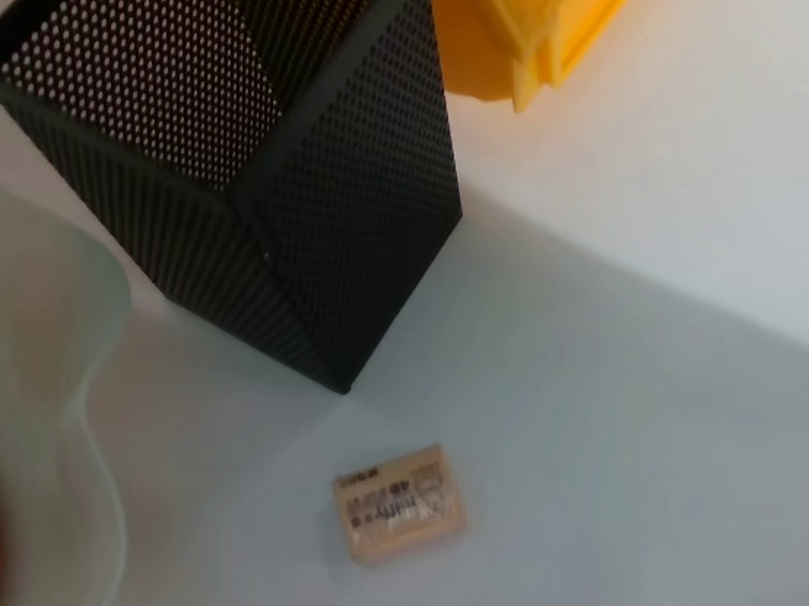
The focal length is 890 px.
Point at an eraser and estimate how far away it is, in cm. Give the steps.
Pixel: (397, 505)
Opposite edges: (342, 524), (455, 486)
Size in pixels = √((455 − 342)² + (524 − 486)²) = 119 px
Real size ≈ 3.2 cm
Depth = focal length × real size / size in pixels = 890 × 3.2 / 119 = 23.9 cm
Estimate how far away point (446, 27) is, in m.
0.254
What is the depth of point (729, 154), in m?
0.291
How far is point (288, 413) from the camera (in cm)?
26.6
